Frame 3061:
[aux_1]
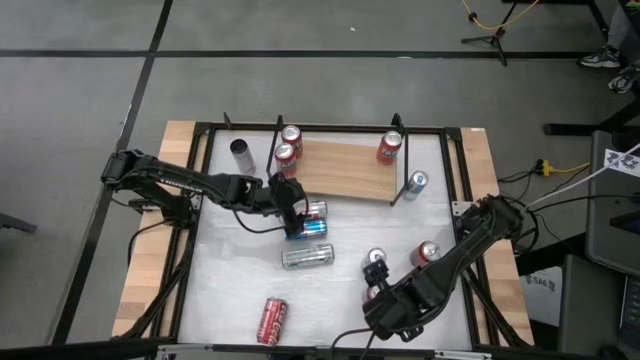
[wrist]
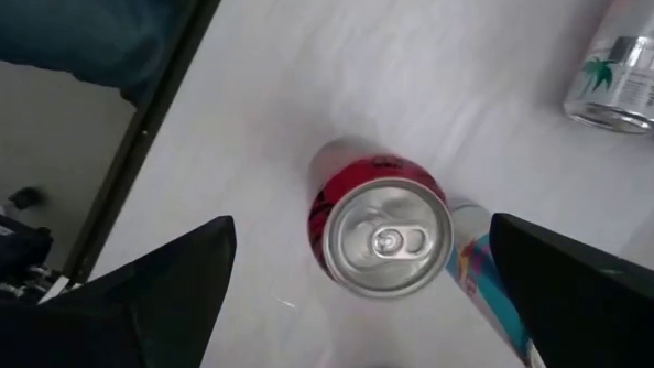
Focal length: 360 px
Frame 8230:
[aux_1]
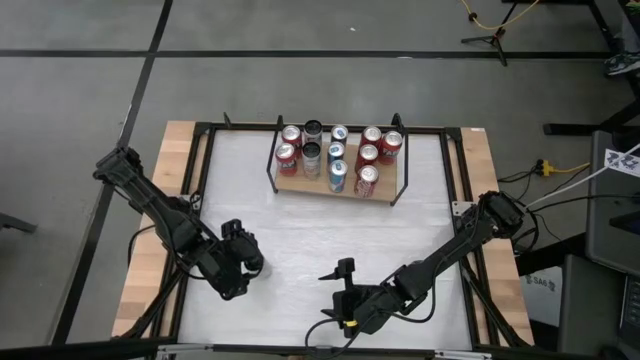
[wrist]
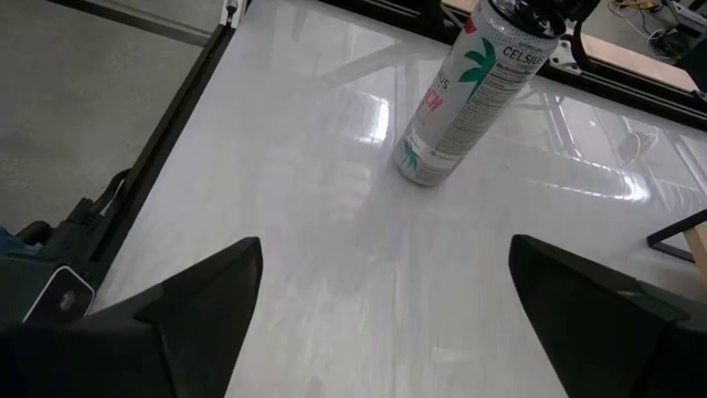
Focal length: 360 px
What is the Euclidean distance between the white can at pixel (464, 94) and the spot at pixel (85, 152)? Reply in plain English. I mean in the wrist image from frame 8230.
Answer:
Between the white can at pixel (464, 94) and the spot at pixel (85, 152), the distance is 119.7cm.
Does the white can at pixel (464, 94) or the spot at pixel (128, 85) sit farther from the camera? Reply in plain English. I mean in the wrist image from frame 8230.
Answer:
Of the white can at pixel (464, 94) and the spot at pixel (128, 85), the one farther from the camera is the spot at pixel (128, 85).
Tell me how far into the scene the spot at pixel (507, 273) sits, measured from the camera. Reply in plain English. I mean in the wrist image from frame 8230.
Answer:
The range from the camera to the spot at pixel (507, 273) is 30.6cm.
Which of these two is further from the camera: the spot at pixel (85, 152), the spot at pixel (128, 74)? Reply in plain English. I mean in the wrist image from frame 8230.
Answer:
Of the spot at pixel (85, 152) and the spot at pixel (128, 74), the more remote from the camera is the spot at pixel (128, 74).
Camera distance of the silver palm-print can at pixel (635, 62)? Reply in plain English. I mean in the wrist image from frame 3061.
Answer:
Along the camera's viewing axis, the silver palm-print can at pixel (635, 62) is 21.7cm out.
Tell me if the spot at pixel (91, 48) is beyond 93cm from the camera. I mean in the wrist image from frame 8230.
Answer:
Yes.
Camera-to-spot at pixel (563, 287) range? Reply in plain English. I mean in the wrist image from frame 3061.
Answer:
Looking through the camera, the spot at pixel (563, 287) is about 7.6cm away.
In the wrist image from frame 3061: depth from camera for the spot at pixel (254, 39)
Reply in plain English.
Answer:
By my estimate, the spot at pixel (254, 39) is 24.6cm from the camera.
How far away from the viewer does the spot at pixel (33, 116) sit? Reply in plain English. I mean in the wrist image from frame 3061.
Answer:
The z-distance from the camera to the spot at pixel (33, 116) is 68.9cm.
